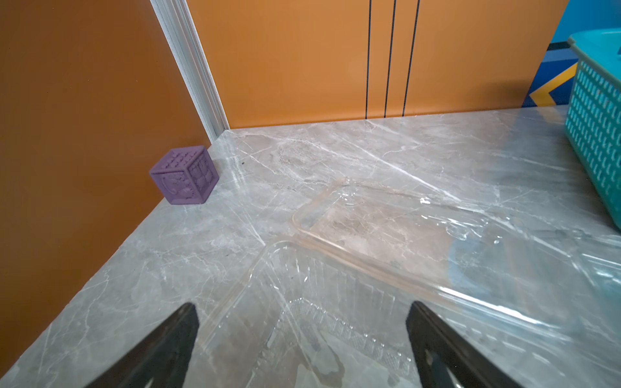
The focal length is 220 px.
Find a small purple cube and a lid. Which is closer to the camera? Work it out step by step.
Small purple cube: pixel (184, 174), depth ≈ 27.7 cm
Lid: pixel (460, 248), depth ≈ 19.9 cm
Depths: 19.9 < 27.7
Answer: lid
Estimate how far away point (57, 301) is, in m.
0.213
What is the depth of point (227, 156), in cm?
39.0
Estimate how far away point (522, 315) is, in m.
0.155
